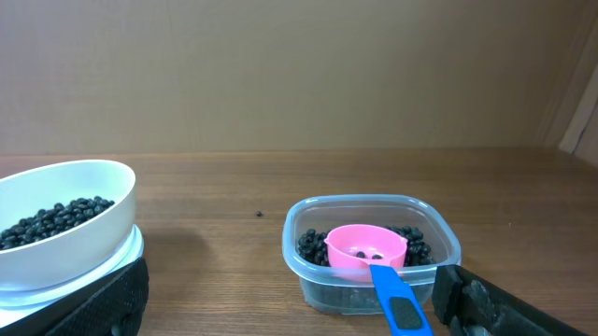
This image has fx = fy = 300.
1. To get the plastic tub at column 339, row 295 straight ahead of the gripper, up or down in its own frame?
You'd move down.
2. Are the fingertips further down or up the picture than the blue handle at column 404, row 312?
In the picture, the fingertips appear further up.
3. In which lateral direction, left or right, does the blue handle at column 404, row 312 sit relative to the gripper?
Hmm, right.
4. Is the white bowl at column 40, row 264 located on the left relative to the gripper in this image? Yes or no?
yes
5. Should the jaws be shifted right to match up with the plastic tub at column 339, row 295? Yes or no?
yes
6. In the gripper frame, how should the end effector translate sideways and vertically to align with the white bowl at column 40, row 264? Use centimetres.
It's 21.1 centimetres to the left and 10.4 centimetres down in the gripper's frame.
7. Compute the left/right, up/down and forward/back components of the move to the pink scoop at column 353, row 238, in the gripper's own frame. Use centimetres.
In the gripper's frame, the offset from the fingertips to the pink scoop at column 353, row 238 is 5.9 centimetres to the right, 12.8 centimetres down and 18.7 centimetres forward.
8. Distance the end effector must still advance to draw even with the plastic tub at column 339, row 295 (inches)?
4.9 inches.
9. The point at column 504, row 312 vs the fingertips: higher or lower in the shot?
The point at column 504, row 312 is lower in the shot.
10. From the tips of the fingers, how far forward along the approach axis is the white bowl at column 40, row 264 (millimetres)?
The white bowl at column 40, row 264 is 118 millimetres ahead.
